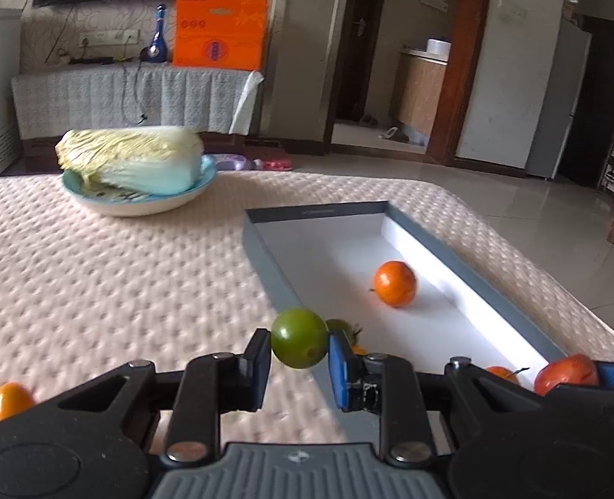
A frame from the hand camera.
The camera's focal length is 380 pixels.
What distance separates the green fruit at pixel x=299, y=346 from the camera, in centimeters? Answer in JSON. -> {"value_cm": 14.6}
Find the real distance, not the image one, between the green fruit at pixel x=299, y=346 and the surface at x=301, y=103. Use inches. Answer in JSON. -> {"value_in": 85.8}
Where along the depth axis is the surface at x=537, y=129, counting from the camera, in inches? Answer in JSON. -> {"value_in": 105.8}
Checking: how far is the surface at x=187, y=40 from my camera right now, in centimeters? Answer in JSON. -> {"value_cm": 145.9}
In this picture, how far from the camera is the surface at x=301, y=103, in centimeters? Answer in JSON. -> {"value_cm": 212.9}
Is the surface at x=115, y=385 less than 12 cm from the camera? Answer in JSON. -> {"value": true}
